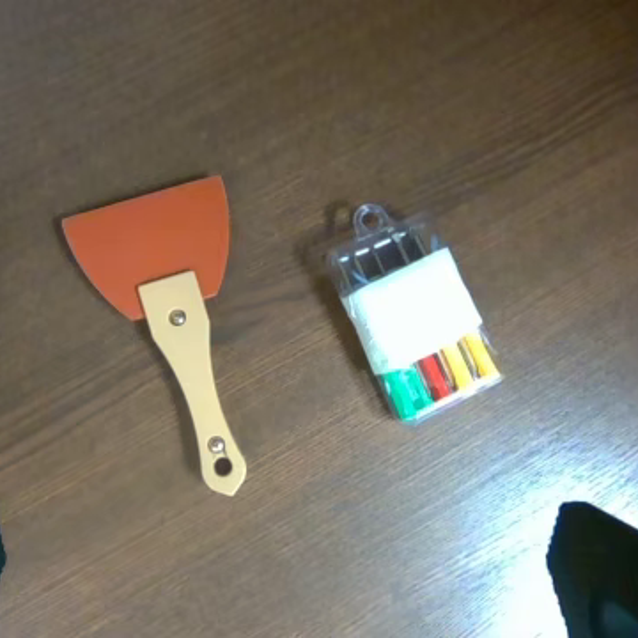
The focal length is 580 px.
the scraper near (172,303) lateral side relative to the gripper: left
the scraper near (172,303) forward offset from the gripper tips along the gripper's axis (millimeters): 235
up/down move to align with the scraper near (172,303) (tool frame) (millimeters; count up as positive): -61
